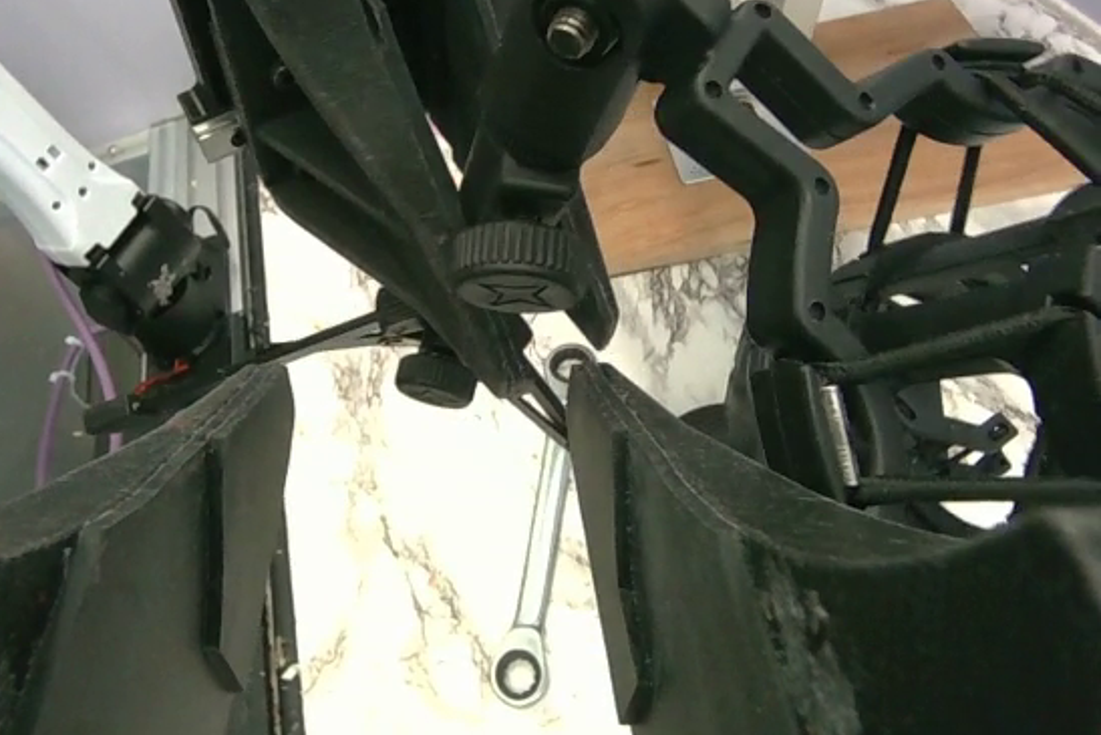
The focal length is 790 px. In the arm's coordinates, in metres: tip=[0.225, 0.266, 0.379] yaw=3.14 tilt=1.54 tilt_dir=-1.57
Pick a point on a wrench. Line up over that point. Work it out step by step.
Wrench: pixel (522, 679)
Spot straight below the gripper: (573, 715)
Gap right in the image ≈ -0.027 m
Gap up in the image ≈ 0.018 m
Image right, in the arm's axes = (cos(yaw), sin(yaw)) = (cos(3.14), sin(3.14)) = (-1.000, 0.002)
Image up, in the arm's axes = (-sin(yaw), cos(yaw)) = (-0.002, -1.000)
Move = gap right × image right + gap up × image up = -0.027 × (-1.000, 0.002) + 0.018 × (-0.002, -1.000) = (0.027, -0.018) m
Target = tip + move = (0.225, 0.266) + (0.027, -0.018) = (0.252, 0.248) m
Length of the move = √(0.027² + (-0.018)²) = 0.032 m
Lined up before moving (within 0.02 m)? 0.032 ≥ 0.02, so no
